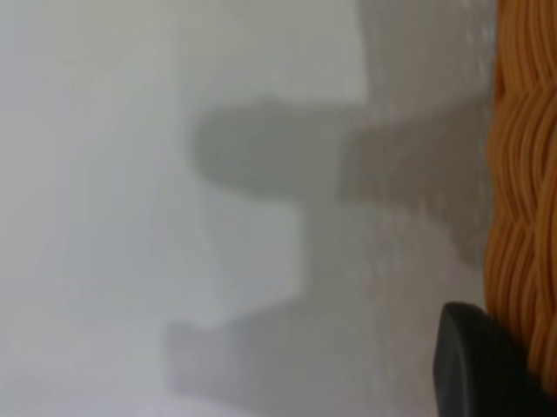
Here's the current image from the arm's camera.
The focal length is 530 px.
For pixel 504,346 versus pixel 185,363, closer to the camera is pixel 504,346.
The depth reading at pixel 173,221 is 0.187 metres.
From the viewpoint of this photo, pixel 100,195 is 0.185 metres away.
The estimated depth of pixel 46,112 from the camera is 0.186 metres.
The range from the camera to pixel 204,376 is 0.193 metres.
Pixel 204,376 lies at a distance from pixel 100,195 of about 0.074 metres.
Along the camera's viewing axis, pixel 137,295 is 0.191 metres out.
